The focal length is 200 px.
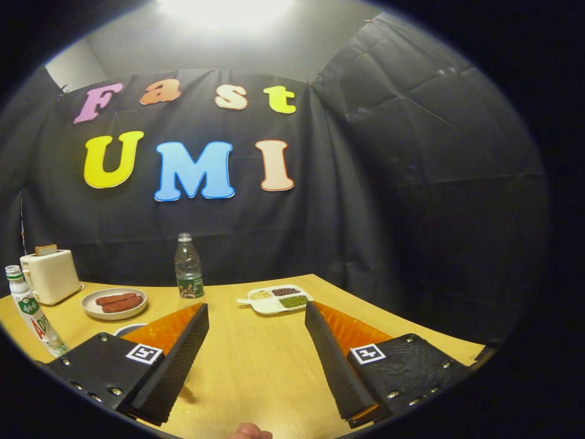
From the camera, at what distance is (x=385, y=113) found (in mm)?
695

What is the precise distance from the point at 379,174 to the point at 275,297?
71.3 cm

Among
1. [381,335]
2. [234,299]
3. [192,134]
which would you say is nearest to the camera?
[381,335]

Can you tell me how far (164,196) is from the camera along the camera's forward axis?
697 millimetres

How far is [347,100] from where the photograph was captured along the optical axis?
86.3 centimetres

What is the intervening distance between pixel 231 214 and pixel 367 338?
2.643ft

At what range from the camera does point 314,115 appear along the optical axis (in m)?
1.028

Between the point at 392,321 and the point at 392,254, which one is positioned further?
the point at 392,254

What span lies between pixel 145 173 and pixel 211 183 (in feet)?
0.999

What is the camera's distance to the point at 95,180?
1.762 feet

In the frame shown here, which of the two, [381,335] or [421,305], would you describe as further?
[421,305]

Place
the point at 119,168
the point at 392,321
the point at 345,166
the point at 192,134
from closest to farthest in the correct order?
the point at 392,321, the point at 119,168, the point at 192,134, the point at 345,166

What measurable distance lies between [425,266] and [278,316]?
0.606 m

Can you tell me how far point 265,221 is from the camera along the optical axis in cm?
89.4

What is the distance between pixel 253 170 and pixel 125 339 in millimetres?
894

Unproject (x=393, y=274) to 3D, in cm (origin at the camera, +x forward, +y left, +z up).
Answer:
(76.5, -45.3, -26.5)

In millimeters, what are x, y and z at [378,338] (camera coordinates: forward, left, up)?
(85, -52, -74)

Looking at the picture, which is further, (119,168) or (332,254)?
(332,254)

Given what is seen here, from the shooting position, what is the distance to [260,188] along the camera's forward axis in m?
0.890

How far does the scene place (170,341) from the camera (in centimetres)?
7.2

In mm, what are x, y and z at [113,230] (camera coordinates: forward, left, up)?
(580, 731, -42)

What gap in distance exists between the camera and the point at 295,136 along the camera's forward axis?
0.993 metres

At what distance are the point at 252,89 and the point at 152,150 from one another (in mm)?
688
